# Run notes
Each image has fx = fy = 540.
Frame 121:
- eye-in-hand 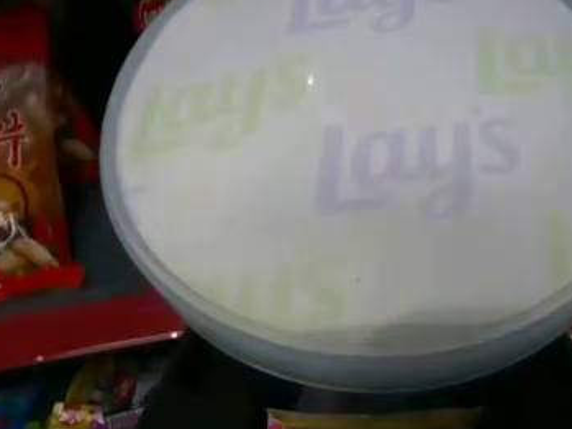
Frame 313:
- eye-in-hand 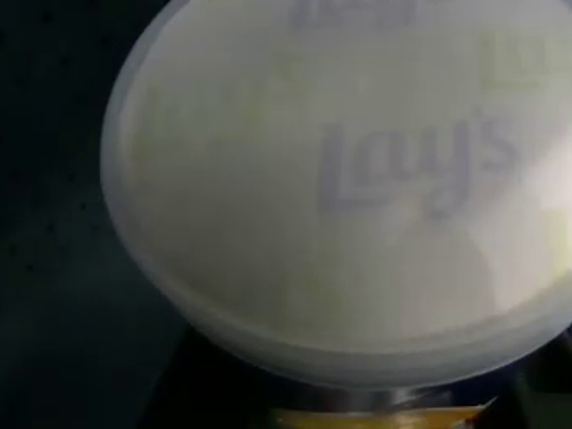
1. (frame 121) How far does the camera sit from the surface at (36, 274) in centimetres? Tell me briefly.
Estimated at 43.0 cm.
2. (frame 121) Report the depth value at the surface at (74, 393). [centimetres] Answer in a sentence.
I'd estimate 83.3 cm.
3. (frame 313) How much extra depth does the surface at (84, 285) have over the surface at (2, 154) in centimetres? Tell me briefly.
Close to 6.0 cm.
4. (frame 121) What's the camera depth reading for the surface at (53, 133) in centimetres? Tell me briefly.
Somewhere near 51.0 cm.
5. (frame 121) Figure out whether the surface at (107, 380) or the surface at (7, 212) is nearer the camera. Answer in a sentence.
The surface at (7, 212) is nearer the lens.
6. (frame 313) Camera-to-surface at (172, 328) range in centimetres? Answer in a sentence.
It's 34.8 cm away.
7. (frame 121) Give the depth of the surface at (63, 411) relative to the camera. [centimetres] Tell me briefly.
81.0 cm from the camera.
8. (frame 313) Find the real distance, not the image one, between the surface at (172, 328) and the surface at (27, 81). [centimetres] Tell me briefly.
About 16.6 cm.
